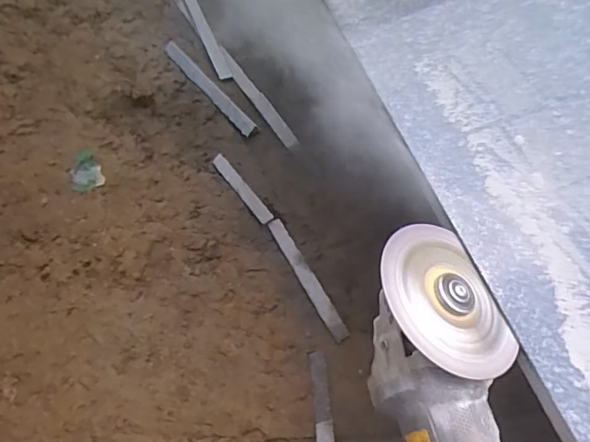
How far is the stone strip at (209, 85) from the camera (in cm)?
69.7
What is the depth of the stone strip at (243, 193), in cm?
63.5
